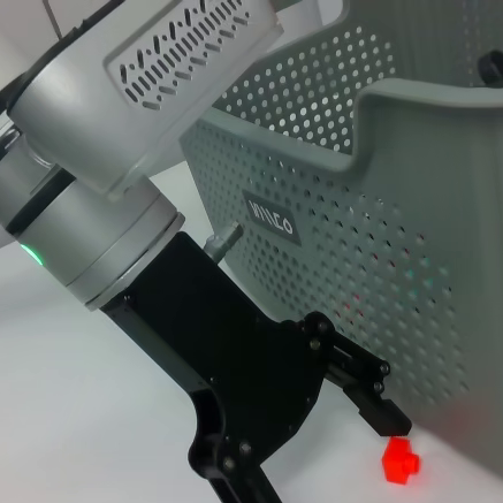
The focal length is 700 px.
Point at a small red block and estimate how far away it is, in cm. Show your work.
Location: (398, 459)
Edges: (401, 437), (401, 485)
Span in the image = 485 - 437 = 48 px
Actual span ≈ 2.2 cm
Distance from the camera = focal length · actual span / span in the image = 700 · 2.2 / 48 = 32.1 cm
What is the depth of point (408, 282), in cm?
28.3
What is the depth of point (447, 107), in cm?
20.6
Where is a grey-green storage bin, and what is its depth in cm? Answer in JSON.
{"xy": [330, 151], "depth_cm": 28.4}
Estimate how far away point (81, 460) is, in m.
0.417
